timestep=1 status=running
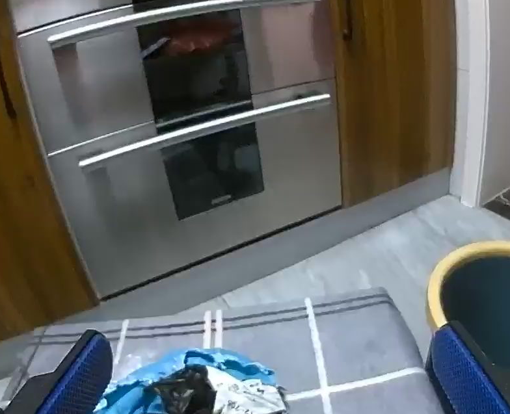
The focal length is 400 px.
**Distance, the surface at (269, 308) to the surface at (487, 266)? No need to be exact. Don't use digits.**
Thirty-one centimetres

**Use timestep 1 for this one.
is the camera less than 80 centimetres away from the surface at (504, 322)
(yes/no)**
Yes

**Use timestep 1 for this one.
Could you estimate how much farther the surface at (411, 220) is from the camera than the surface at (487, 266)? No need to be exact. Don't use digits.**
Fifty-eight centimetres

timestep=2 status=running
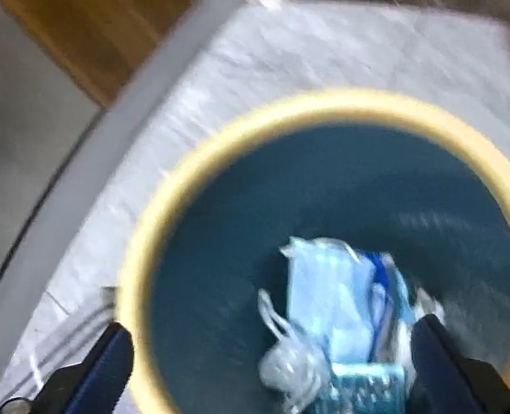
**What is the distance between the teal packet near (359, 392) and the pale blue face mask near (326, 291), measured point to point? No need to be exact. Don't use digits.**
Eleven centimetres

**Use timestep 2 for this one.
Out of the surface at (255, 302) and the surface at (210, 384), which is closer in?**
The surface at (210, 384)

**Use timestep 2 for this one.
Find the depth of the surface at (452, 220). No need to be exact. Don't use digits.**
Twenty-eight centimetres

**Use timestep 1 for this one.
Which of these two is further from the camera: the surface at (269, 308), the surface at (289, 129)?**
The surface at (289, 129)

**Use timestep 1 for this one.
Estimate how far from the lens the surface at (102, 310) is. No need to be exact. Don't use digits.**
Seventy-seven centimetres

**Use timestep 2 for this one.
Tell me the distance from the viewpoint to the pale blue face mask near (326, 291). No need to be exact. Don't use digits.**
Thirty-seven centimetres

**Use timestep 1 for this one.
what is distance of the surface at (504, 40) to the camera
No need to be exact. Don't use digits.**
Eighty-eight centimetres

